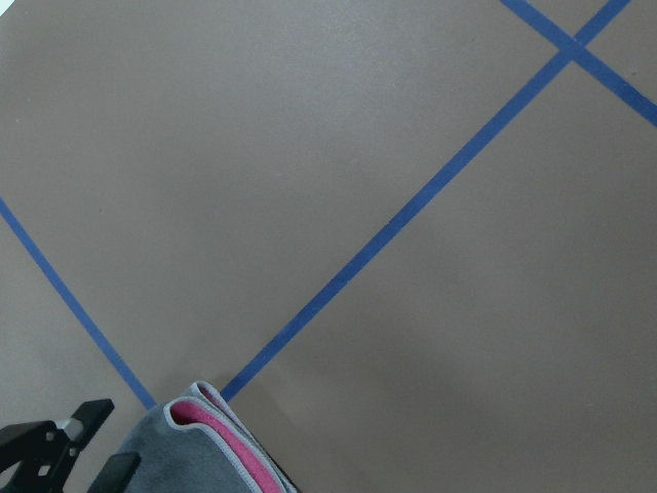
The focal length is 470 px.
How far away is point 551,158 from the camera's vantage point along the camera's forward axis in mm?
304

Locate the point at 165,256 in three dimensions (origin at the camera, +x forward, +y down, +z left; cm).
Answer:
(38.0, 0.9, 13.1)

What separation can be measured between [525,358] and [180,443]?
23.7 cm

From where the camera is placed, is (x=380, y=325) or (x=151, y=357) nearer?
(x=380, y=325)

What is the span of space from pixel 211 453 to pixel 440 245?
0.209m

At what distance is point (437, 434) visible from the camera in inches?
12.45

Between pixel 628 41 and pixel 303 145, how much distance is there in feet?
0.724

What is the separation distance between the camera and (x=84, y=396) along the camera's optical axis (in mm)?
395

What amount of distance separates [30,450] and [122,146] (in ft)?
0.787

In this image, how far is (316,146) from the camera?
349 mm

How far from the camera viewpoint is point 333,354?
0.338 meters

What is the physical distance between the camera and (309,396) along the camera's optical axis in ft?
1.120

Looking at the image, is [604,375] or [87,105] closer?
[604,375]

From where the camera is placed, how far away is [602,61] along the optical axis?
0.979ft

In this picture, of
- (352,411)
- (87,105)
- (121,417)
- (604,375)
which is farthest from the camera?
(87,105)

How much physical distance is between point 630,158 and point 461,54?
0.127 metres

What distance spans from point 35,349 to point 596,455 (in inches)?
17.32

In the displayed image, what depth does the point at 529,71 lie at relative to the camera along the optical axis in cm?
31.0

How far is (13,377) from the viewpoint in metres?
0.417

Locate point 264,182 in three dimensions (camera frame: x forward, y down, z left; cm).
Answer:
(35.9, -4.7, 4.9)

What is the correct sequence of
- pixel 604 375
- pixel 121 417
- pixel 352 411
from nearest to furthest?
pixel 604 375, pixel 352 411, pixel 121 417

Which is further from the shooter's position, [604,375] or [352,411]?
[352,411]

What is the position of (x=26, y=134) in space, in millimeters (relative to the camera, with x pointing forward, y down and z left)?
(427, -100, 273)
